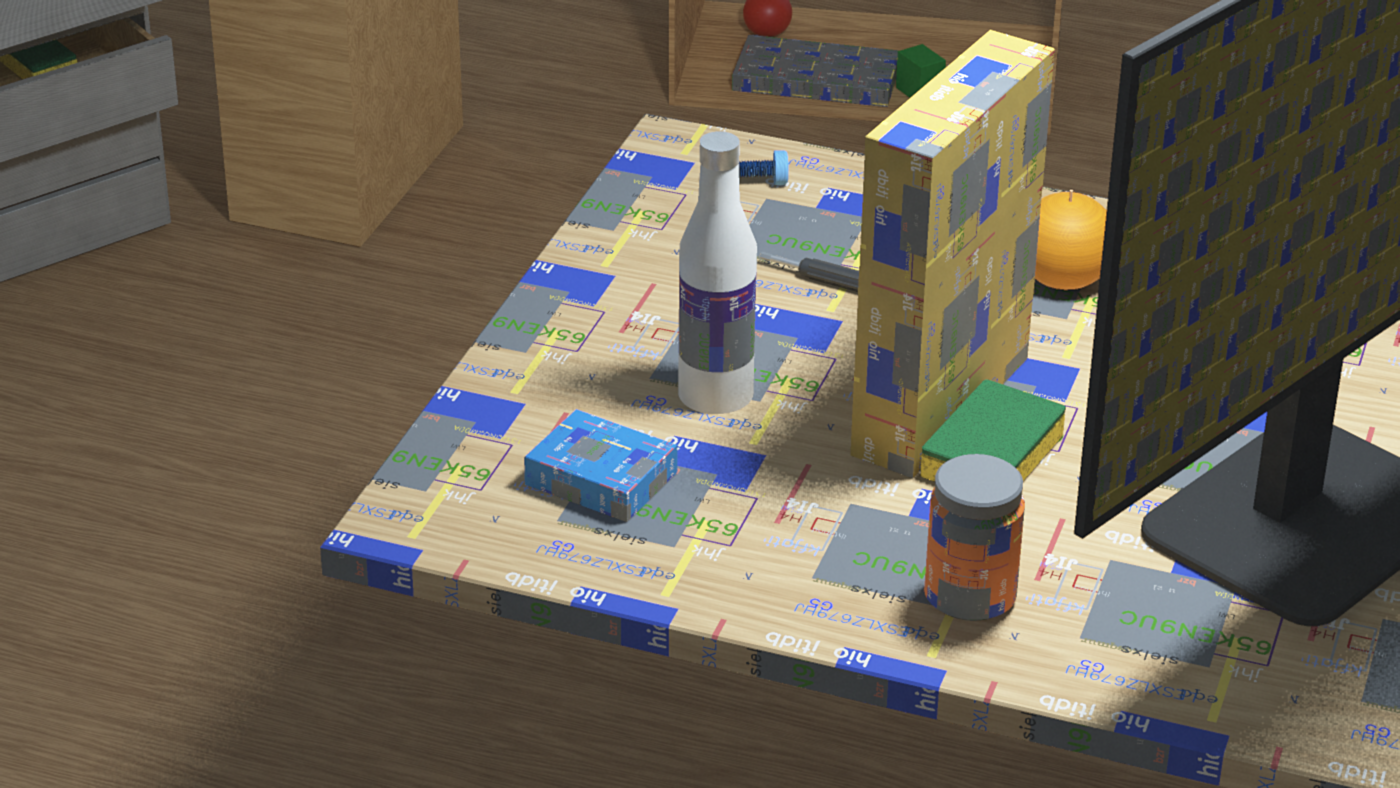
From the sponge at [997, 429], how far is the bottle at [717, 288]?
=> roughly 0.24 m
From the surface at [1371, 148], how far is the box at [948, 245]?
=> roughly 0.32 m
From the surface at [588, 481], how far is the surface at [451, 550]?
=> roughly 0.12 m
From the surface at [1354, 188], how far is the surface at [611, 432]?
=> roughly 0.59 m
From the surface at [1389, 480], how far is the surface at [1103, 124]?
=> roughly 1.95 m
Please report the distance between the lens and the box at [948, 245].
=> Looks like 2.20 m.
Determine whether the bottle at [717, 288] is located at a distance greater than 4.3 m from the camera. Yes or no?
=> No
